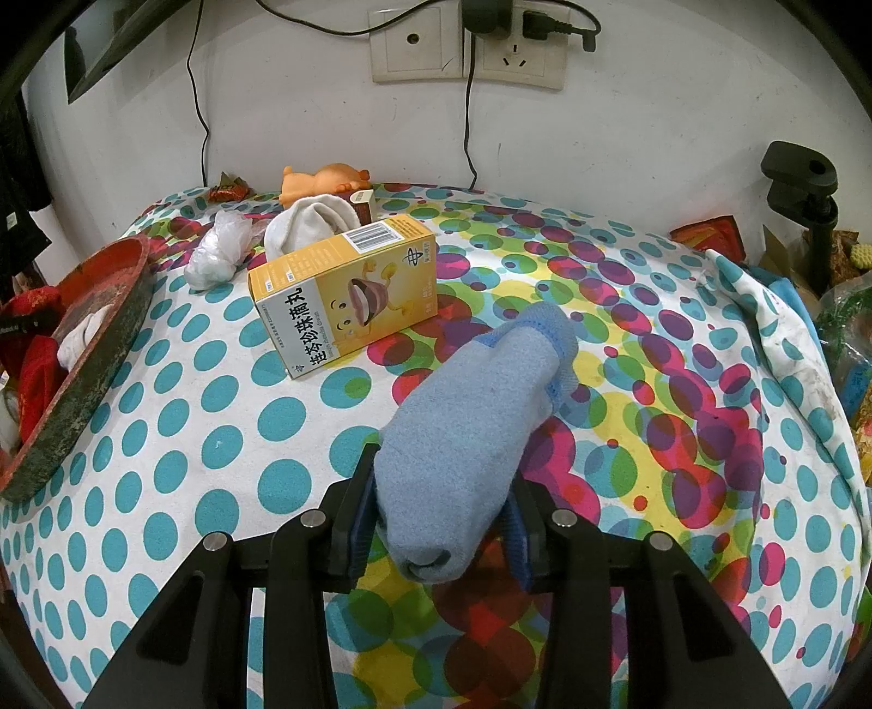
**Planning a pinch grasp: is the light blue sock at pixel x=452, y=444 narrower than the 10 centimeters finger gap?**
yes

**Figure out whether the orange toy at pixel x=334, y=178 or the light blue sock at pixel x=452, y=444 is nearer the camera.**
the light blue sock

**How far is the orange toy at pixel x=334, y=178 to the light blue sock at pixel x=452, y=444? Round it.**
25 centimeters

